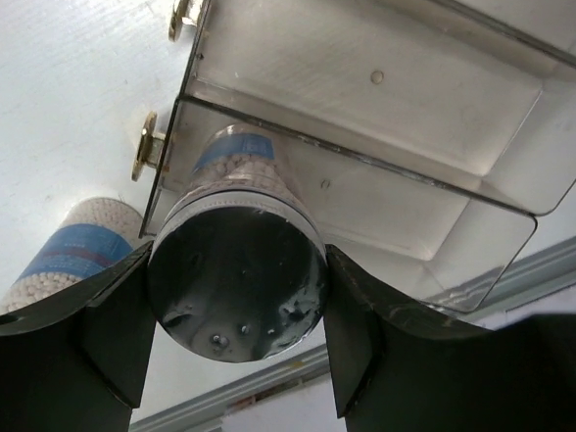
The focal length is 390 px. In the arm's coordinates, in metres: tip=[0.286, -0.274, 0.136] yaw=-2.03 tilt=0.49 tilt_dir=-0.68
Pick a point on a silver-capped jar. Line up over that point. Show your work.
Silver-capped jar: pixel (237, 263)
Where the gripper would land: (241, 251)
Error right in the image ≈ -0.003 m
Error up in the image ≈ 0.011 m (measured in the arm's xy plane; from this camera angle, the point appears below the landing spot)
Image right, in the arm's axes = (cos(yaw), sin(yaw)) = (cos(-2.03), sin(-2.03)) = (-0.443, -0.896)
Image up, in the arm's axes = (-sin(yaw), cos(yaw)) = (0.896, -0.443)
Move = error right × image right + error up × image up = -0.003 × (-0.443, -0.896) + 0.011 × (0.896, -0.443) = (0.011, -0.002) m
Target = tip + move = (0.286, -0.274) + (0.011, -0.002) = (0.297, -0.276) m
Length of the move = √(0.011² + (-0.002)²) = 0.011 m
Lined up to begin with (within 0.02 m)? 0.011 < 0.02, so yes
